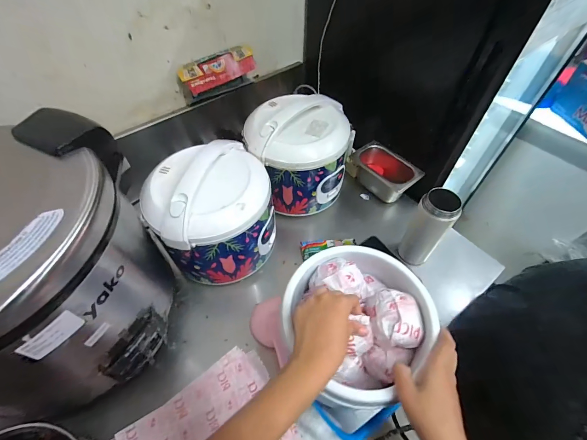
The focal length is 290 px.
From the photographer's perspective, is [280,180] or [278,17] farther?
[278,17]

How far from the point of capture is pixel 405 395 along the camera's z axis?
1.083 ft

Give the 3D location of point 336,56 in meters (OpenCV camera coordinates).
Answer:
(0.118, -0.449, 0.808)

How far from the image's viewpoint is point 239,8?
2.353 feet

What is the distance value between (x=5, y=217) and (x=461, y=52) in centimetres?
85.6

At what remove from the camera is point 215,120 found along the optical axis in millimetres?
916

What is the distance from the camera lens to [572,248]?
1058 mm

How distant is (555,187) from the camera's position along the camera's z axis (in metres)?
1.017

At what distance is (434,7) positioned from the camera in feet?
1.929

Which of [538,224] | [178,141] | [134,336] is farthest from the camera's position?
[538,224]

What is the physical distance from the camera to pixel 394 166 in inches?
31.89

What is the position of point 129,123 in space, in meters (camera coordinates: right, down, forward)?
(-0.390, -0.228, 0.695)

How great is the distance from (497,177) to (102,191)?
4.231 ft

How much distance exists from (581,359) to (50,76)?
3.267 ft

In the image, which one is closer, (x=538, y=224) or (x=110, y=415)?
(x=110, y=415)

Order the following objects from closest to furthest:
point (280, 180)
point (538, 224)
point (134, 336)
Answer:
point (134, 336) → point (280, 180) → point (538, 224)

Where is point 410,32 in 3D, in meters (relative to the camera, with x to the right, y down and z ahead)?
(0.260, -0.416, 0.651)

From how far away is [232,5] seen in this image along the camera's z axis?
2.300 ft

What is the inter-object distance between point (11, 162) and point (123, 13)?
13.71 inches

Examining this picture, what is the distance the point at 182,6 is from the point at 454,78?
598 mm

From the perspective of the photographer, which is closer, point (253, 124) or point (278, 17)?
point (253, 124)

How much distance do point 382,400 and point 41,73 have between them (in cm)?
78.3

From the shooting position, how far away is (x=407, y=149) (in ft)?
2.565
